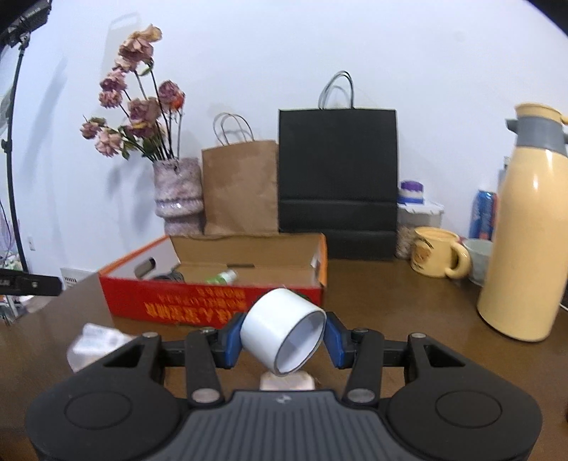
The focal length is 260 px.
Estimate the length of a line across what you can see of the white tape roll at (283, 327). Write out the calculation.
Physical size ≈ 3.7 cm
Edges: (258, 359), (306, 300)
Size in pixels = √((306 - 258)² + (359 - 300)²) = 76 px
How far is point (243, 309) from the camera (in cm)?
30.3
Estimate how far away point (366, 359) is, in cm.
7.4
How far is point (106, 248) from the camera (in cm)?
87.1
